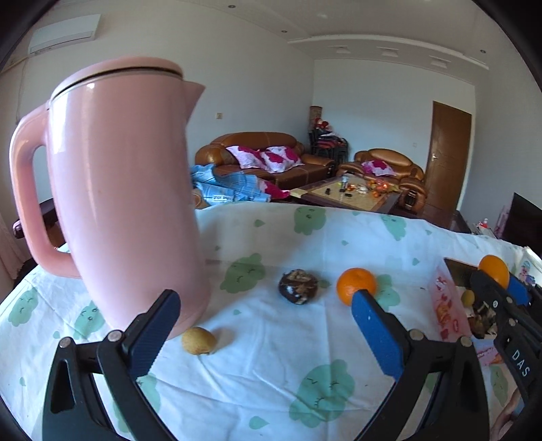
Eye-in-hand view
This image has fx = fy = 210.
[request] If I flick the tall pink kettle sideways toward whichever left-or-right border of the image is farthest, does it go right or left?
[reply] Right.
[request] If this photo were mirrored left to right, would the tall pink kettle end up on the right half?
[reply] Yes.
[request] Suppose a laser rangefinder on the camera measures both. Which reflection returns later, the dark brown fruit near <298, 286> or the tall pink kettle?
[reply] The dark brown fruit.
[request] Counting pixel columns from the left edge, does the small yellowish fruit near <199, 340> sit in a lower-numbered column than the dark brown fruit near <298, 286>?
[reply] Yes.
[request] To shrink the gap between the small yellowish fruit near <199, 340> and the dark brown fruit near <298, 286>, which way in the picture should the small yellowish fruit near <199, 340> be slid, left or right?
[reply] Right.
